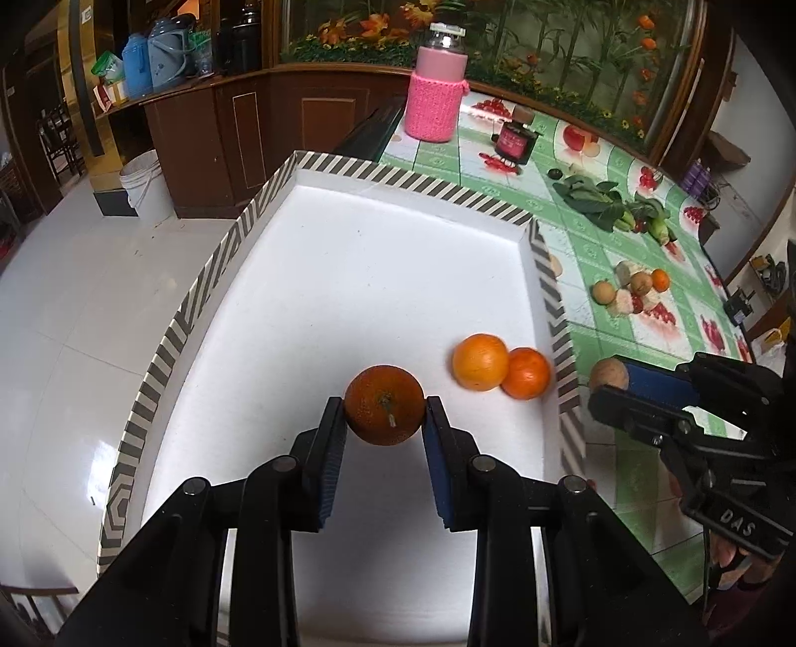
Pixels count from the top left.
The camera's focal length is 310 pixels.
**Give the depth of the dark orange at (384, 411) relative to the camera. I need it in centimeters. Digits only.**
10.6

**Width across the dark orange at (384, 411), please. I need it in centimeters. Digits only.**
3.1

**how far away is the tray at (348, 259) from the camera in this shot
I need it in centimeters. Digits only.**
21.8

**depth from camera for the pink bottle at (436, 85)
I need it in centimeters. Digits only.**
30.9

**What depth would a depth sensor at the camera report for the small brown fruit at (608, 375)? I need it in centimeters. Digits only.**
11.1

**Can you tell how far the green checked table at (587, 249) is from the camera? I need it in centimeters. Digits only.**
29.4

